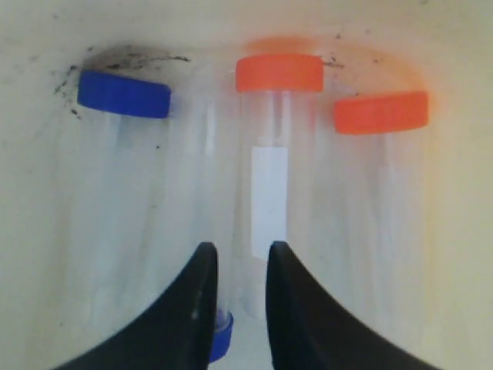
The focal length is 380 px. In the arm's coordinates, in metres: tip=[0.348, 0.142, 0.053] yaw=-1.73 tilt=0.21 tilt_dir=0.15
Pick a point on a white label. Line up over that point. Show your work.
White label: pixel (269, 185)
Spot straight below the gripper: (249, 222)
Error right in the image ~ 0.008 m
Error up in the image ~ 0.018 m
Image right, in the arm's axes = (cos(yaw), sin(yaw)) = (cos(-1.73), sin(-1.73)) = (-0.159, -0.987)
Image up, in the arm's axes = (-sin(yaw), cos(yaw)) = (0.987, -0.159)
Move = error right * image right + error up * image up = 0.008 * (-0.159, -0.987) + 0.018 * (0.987, -0.159) = (0.016, -0.011) m
Target = tip + move = (0.348, 0.142) + (0.016, -0.011) = (0.364, 0.131) m
Distance to move = sqrt(0.016**2 + (-0.011)**2) = 0.019 m
Lined up before the move (within 0.02 m)? 0.019 < 0.02, so yes
